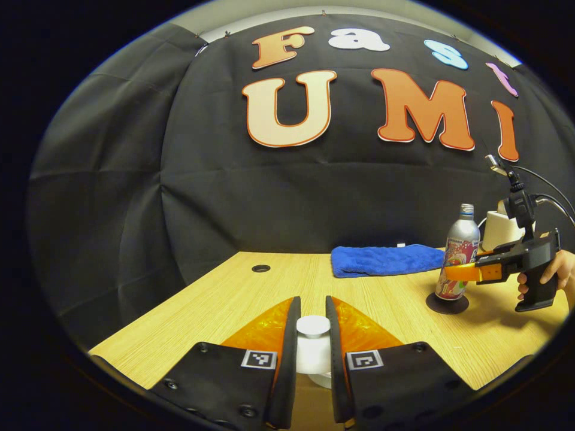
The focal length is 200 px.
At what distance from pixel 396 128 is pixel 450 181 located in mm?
256

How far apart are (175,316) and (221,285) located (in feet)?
0.56

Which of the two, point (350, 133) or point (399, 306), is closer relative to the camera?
point (399, 306)

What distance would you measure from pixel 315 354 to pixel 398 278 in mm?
408

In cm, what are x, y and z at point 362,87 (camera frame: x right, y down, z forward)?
(20.8, -44.3, 42.3)

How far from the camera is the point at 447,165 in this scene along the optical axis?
421 millimetres

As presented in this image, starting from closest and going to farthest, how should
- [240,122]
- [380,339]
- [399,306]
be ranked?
[380,339]
[399,306]
[240,122]

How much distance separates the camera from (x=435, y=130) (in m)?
0.39

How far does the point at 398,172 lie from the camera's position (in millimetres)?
479

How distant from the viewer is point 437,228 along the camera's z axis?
488 mm

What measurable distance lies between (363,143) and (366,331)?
21.12 inches

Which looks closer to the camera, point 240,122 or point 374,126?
point 374,126

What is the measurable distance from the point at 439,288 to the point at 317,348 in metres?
0.32

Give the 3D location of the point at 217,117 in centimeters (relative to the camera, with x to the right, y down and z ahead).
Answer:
(-25.6, -39.0, 56.2)

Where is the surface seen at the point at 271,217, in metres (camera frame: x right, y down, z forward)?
(-0.053, 0.008, 0.628)

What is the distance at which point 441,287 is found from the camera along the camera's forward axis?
238 mm

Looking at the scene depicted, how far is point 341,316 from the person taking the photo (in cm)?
10.1

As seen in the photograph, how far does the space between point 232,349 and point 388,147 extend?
58.6 centimetres

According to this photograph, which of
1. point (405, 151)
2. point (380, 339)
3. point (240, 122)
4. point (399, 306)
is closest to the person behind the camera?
point (380, 339)

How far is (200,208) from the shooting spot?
0.63 meters

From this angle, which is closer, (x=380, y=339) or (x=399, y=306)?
(x=380, y=339)

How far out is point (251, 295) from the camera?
15.06 inches

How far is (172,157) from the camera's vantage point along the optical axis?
0.57 metres
